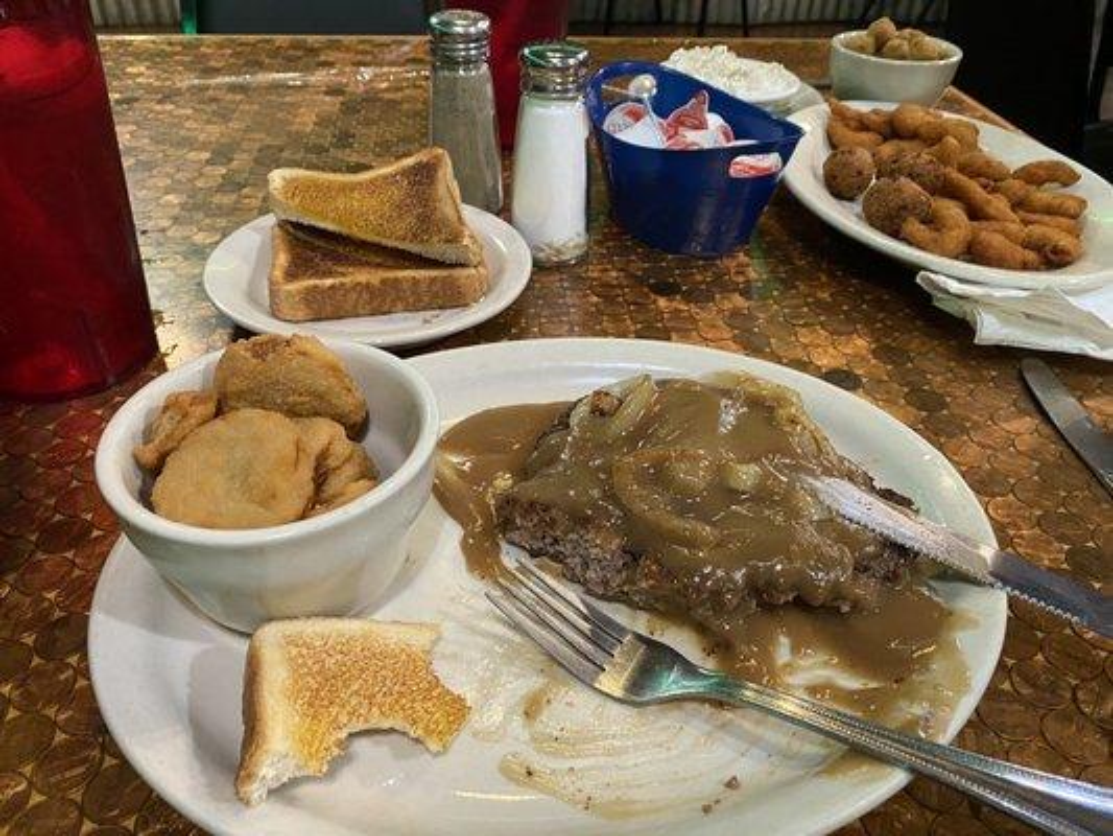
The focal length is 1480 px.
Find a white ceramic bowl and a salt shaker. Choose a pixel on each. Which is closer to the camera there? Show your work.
White ceramic bowl: at (301, 546), depth ≈ 43.5 cm
Salt shaker: at (552, 153), depth ≈ 70.0 cm
Depths: 43.5 < 70.0
Closer: white ceramic bowl
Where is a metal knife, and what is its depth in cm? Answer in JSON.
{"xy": [967, 554], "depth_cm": 48.2}
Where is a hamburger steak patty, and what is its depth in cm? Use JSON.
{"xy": [696, 502], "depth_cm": 48.6}
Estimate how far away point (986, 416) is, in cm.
61.4
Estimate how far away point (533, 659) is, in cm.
47.1
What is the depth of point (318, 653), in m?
0.45
